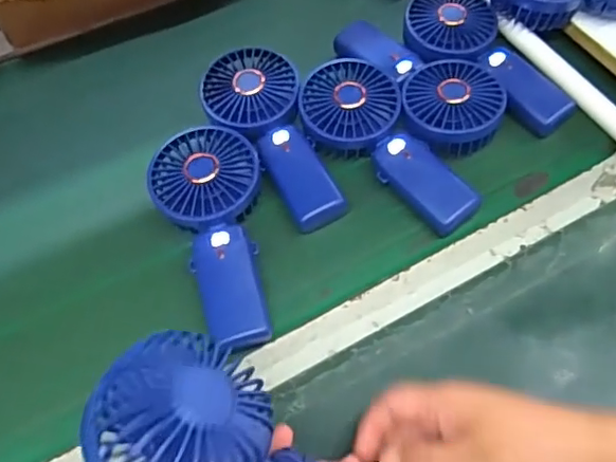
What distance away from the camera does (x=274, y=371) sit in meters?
0.426

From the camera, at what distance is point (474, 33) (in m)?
0.533

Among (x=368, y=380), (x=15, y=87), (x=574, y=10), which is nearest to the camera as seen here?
(x=368, y=380)

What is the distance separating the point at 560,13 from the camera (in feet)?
1.684

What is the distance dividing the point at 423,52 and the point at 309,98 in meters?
0.119

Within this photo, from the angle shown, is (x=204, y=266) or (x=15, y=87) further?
(x=15, y=87)

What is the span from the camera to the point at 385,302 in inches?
17.67

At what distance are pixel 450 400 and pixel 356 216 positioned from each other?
201 mm

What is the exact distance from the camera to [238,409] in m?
0.302

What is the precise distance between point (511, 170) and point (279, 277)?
217 millimetres

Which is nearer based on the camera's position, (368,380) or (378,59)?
(368,380)

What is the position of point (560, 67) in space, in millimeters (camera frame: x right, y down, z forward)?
(229, -148, 520)

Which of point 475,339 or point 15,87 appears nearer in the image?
point 475,339

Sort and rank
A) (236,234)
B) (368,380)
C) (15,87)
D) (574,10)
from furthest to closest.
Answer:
1. (15,87)
2. (574,10)
3. (236,234)
4. (368,380)

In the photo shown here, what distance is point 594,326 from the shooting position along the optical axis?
421mm

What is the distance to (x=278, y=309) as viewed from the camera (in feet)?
1.513

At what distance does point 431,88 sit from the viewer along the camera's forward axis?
501 mm

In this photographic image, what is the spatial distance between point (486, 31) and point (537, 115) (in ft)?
0.317

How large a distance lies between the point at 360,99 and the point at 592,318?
0.814ft

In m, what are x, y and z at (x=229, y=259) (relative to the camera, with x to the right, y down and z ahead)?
(-0.058, 0.021, 0.450)

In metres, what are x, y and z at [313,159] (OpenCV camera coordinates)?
(0.005, -0.060, 0.490)

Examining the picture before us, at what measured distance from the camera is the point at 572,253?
17.53 inches

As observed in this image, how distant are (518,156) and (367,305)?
193 millimetres
